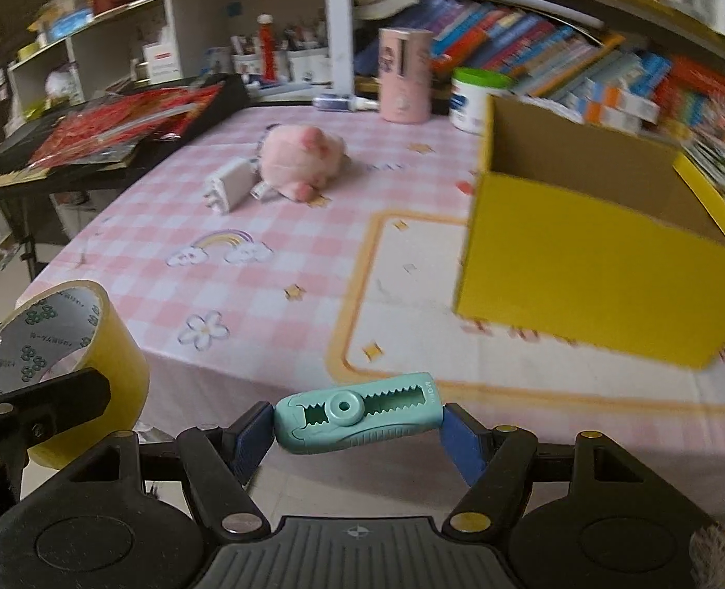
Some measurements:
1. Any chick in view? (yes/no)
no
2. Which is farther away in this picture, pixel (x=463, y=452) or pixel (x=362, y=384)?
pixel (x=362, y=384)
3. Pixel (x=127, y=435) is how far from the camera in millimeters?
79
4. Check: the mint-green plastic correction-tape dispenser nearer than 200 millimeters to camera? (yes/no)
yes
